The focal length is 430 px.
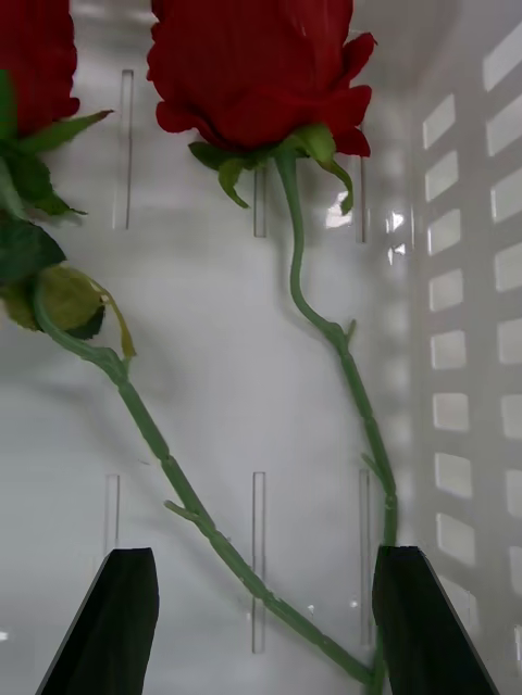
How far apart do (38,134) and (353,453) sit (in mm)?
173

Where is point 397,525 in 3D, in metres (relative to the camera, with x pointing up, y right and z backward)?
(-0.076, 0.061, -0.182)

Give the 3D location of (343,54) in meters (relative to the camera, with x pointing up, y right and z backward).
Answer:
(0.100, 0.030, -0.143)

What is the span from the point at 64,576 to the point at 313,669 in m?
0.109

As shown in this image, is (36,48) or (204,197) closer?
(36,48)

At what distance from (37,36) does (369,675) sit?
0.874 ft

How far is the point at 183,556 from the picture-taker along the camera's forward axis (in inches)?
6.82

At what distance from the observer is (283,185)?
187mm

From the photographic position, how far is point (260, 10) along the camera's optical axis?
0.127 m

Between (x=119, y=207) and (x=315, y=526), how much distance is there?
0.161 m

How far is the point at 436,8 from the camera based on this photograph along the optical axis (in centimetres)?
17.8

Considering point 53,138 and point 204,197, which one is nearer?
point 53,138

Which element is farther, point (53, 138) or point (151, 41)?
point (151, 41)

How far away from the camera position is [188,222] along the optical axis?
7.38 inches

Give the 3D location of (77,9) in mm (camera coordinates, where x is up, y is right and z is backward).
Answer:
(148, -77, -183)

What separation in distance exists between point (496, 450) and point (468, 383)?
0.089 feet

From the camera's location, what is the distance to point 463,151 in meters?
0.169

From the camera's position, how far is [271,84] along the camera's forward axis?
0.140 meters

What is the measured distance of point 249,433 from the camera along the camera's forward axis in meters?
0.181

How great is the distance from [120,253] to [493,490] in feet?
0.571

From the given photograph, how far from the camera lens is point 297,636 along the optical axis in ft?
0.576
